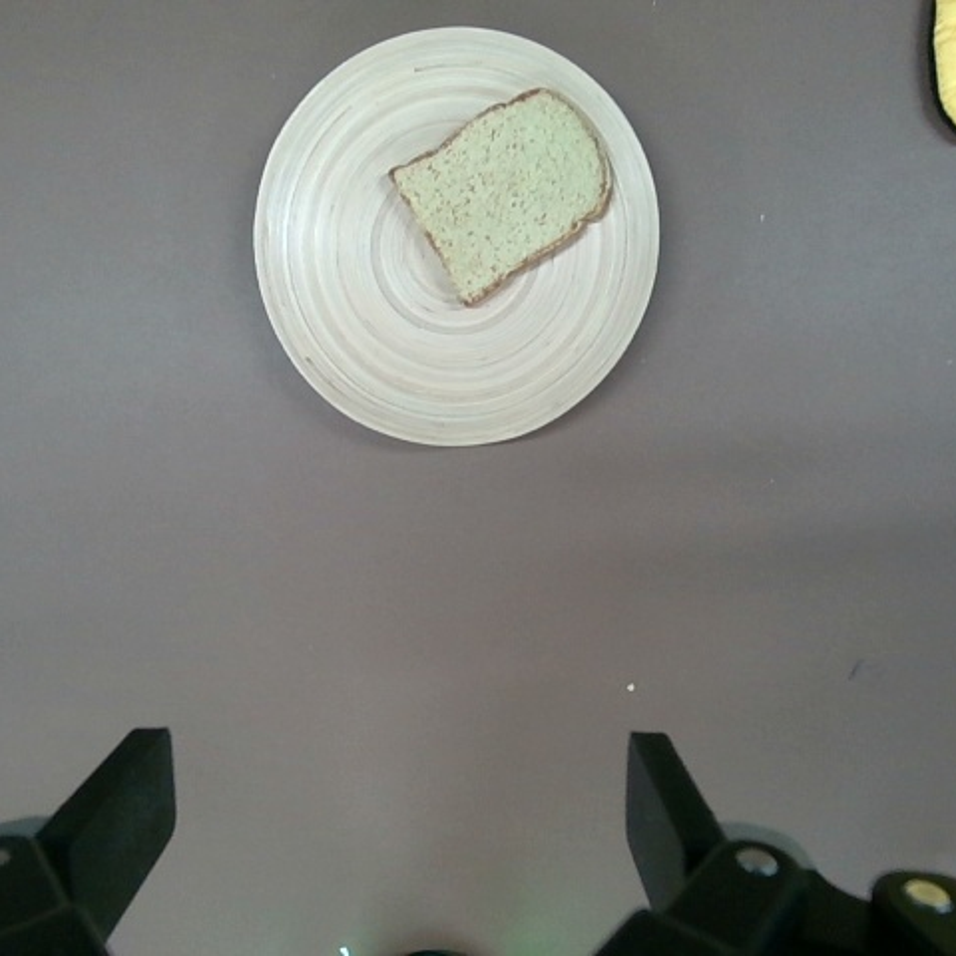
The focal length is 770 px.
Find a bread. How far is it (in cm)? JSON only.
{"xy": [506, 190], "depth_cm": 57.1}
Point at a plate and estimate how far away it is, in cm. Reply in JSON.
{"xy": [381, 317], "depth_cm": 60.7}
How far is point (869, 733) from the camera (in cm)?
65.3
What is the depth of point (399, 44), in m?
0.569
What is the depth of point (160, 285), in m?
0.626
